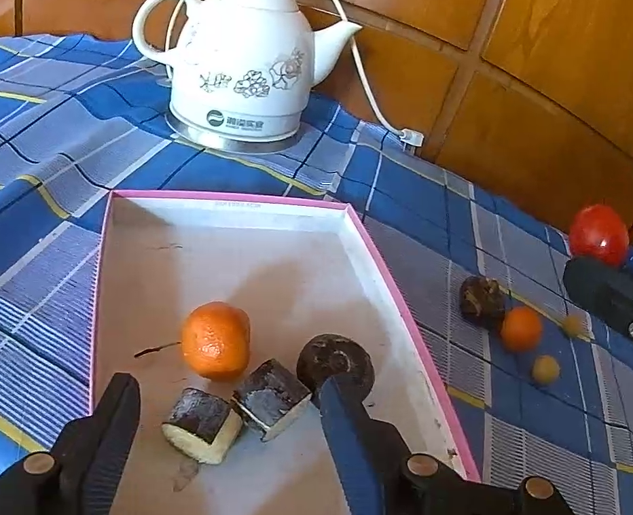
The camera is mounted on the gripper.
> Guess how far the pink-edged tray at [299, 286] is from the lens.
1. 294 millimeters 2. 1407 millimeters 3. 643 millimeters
1. 294 millimeters
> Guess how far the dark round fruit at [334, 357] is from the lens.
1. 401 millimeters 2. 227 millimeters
2. 227 millimeters
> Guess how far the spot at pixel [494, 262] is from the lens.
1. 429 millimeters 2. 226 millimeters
1. 429 millimeters
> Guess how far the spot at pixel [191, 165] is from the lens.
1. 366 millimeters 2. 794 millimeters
1. 366 millimeters
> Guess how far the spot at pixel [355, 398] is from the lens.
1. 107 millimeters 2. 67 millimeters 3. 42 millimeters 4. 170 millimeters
1. 107 millimeters
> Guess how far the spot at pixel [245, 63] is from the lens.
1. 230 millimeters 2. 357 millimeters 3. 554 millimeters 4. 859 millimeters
2. 357 millimeters
